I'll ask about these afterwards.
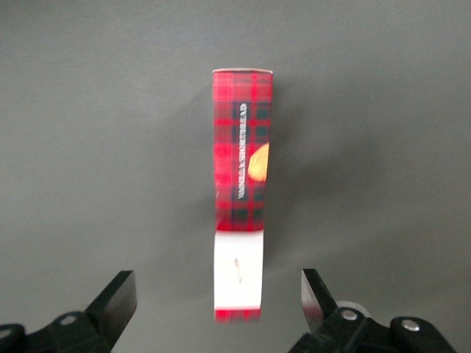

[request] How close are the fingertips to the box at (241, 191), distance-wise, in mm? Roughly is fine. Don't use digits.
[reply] sixty-eight millimetres
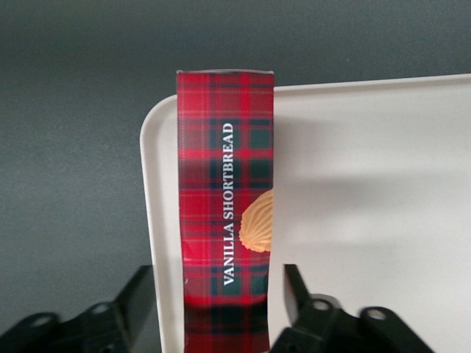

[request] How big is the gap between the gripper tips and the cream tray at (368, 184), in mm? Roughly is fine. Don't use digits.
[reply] one hundred thirty-nine millimetres
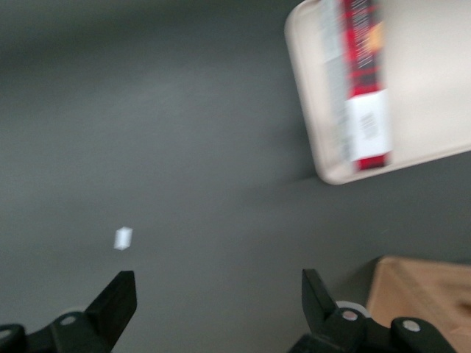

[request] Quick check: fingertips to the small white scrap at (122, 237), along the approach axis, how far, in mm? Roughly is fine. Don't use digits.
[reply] three hundred nineteen millimetres
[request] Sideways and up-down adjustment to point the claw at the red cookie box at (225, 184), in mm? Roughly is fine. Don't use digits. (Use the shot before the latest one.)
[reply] right by six millimetres, up by fifty-six millimetres
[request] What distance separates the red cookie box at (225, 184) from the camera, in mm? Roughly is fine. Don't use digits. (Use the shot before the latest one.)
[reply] one hundred twenty-five millimetres
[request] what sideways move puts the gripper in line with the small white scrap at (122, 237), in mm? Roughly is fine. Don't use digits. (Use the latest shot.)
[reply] left by one hundred eighty-six millimetres
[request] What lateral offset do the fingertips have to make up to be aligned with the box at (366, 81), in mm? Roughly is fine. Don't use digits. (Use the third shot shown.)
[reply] right by one hundred sixty millimetres
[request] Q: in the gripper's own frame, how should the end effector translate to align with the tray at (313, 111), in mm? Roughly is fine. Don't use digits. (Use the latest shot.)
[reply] right by one hundred twenty-six millimetres, up by one hundred ten millimetres
